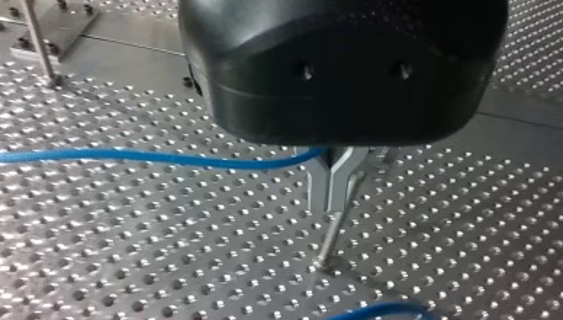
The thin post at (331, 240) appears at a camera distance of 30 centimeters.
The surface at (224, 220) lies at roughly 35 centimeters from the camera.
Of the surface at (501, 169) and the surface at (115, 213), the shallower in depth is the surface at (115, 213).
